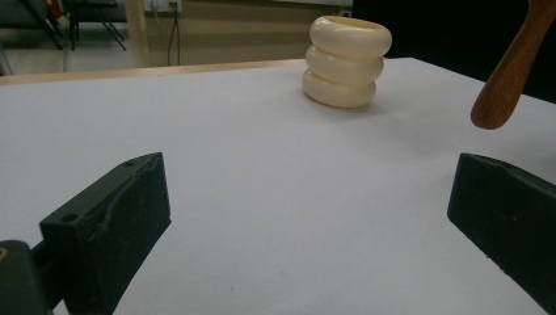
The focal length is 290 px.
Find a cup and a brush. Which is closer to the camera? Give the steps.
Cup: pixel (346, 62), depth ≈ 34.6 cm
Brush: pixel (508, 72), depth ≈ 23.4 cm
Compare the depths: 23.4 < 34.6
Closer to the camera: brush
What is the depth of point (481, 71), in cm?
67.0
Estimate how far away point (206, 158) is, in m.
0.252
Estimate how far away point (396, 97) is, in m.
0.444
